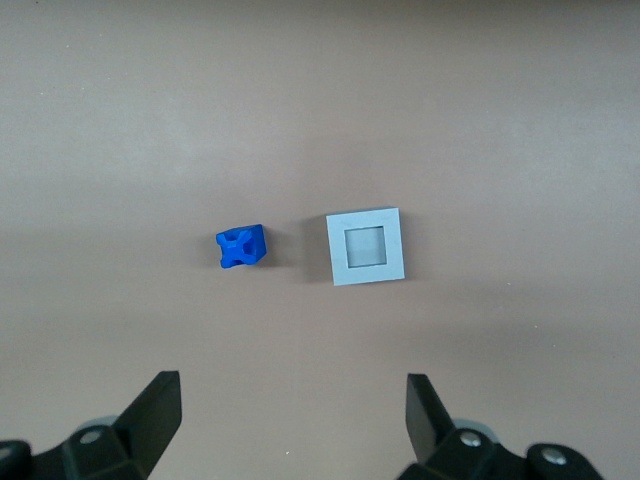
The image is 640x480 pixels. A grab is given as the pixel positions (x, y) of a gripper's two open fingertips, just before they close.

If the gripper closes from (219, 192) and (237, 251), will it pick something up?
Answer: No

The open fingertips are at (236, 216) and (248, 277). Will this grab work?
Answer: Yes

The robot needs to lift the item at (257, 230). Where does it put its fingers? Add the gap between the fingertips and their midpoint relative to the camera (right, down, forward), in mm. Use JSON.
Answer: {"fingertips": [[212, 231], [265, 263]], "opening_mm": 82, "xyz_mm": [-112, 9, 506]}

